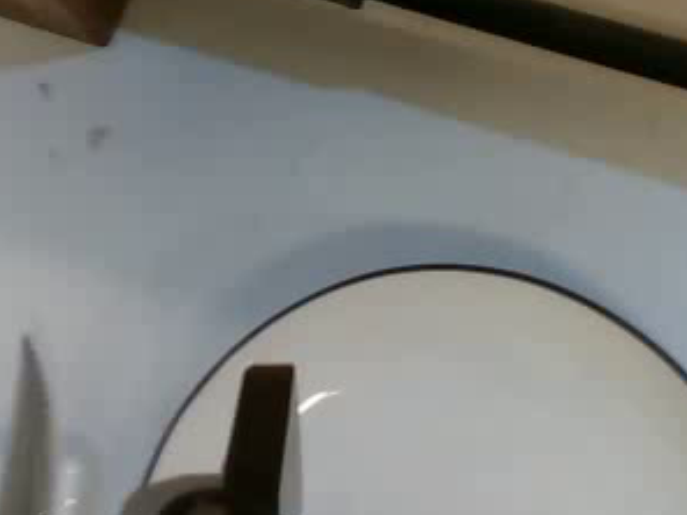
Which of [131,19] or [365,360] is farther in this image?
[131,19]

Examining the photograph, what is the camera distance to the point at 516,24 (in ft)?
1.258

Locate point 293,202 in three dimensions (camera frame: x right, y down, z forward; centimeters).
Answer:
(-1.6, -1.8, 45.8)

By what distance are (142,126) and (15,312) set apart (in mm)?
74

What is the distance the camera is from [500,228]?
445mm

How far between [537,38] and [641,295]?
94 millimetres

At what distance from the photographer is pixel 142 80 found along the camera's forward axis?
478 mm

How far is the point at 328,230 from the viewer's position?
0.454 m

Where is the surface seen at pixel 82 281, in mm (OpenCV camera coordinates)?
(-86, 8, 465)

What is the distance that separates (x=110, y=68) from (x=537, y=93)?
14.7cm

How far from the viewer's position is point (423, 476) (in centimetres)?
42.4

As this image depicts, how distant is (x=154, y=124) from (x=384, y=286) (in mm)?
107

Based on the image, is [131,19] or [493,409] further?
[131,19]

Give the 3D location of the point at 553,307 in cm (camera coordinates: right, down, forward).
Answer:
(6.2, 1.5, 41.4)

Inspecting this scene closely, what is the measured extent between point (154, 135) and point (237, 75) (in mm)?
35

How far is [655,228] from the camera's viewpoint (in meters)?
0.436

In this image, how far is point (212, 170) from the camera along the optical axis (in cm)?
46.6

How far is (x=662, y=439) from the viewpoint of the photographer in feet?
1.333

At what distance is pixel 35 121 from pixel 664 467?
0.236 m

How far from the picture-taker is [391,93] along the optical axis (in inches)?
18.16
